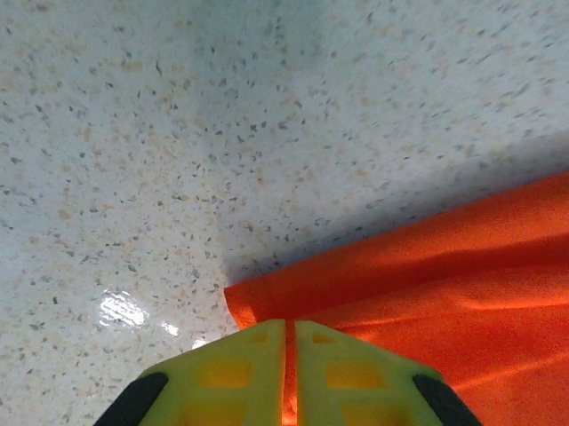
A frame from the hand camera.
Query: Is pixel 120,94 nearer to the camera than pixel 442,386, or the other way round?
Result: Pixel 442,386
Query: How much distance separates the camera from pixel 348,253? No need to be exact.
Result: 6 inches
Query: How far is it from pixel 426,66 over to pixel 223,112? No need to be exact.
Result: 4 inches
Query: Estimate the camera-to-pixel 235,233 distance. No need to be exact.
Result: 6 inches
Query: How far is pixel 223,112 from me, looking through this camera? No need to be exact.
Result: 6 inches
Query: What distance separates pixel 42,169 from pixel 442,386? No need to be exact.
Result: 6 inches
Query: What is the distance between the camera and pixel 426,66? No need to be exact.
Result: 6 inches
